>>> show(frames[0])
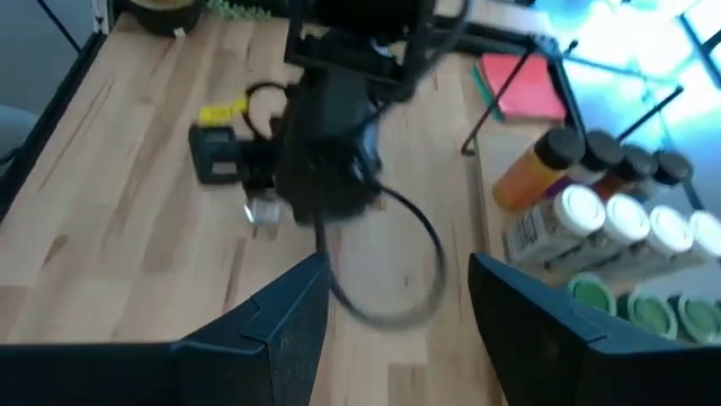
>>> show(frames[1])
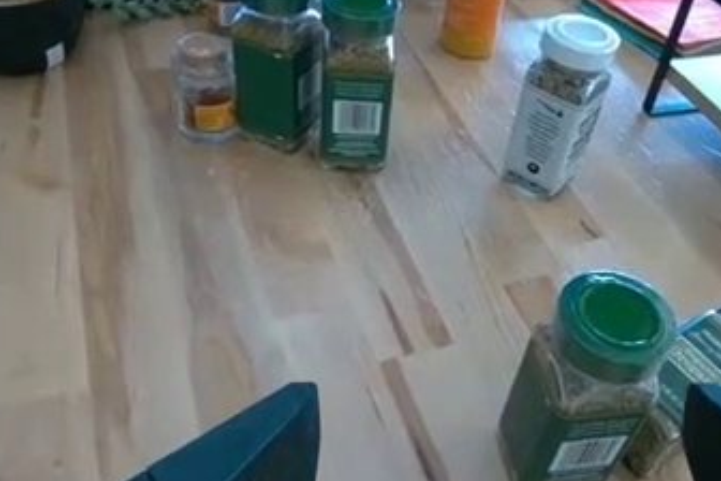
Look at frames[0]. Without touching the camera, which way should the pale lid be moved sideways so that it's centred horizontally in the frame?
left
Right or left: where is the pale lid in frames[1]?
right
